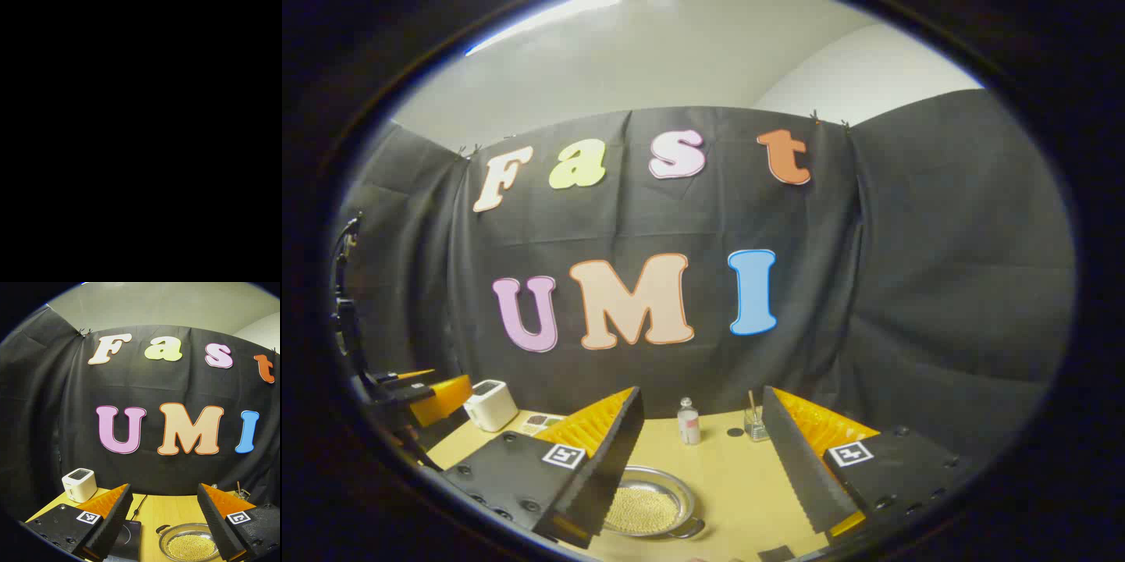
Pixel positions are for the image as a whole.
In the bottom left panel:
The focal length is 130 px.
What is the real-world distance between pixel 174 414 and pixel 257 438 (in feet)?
1.777

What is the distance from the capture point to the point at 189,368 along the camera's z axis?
2.116 feet

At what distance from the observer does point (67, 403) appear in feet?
2.533

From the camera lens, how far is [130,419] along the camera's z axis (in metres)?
0.690

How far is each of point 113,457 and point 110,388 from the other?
43.6cm

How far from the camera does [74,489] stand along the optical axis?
0.515m

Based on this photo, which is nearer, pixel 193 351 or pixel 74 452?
pixel 193 351

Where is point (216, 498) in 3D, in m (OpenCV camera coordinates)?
(0.067, 0.083, 0.087)

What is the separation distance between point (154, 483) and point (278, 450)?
80.1 centimetres

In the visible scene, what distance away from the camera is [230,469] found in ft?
1.914

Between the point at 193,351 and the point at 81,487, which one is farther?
the point at 193,351

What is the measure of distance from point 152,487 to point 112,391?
2.161ft

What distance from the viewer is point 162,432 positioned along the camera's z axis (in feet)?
2.170

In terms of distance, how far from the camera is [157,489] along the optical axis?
2.193 ft

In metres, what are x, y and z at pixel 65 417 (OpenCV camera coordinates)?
(-0.497, -0.041, 0.769)

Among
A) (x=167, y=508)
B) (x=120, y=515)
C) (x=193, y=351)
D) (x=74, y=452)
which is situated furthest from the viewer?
(x=74, y=452)

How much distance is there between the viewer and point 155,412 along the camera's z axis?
0.669 metres

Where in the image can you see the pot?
(190, 546)
